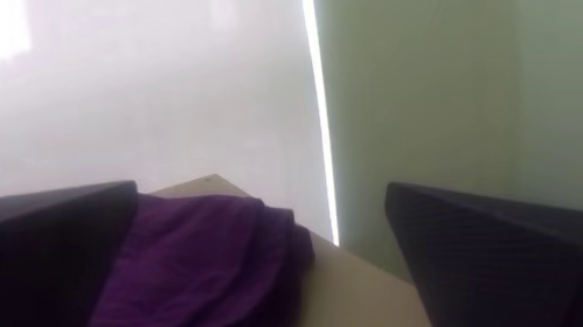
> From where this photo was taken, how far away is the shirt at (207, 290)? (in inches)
10.4
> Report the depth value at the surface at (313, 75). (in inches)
32.5
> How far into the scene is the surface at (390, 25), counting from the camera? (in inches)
28.0
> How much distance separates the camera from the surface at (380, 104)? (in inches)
31.2
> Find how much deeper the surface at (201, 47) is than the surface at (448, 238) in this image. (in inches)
23.4
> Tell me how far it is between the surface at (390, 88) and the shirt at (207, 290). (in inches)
23.7
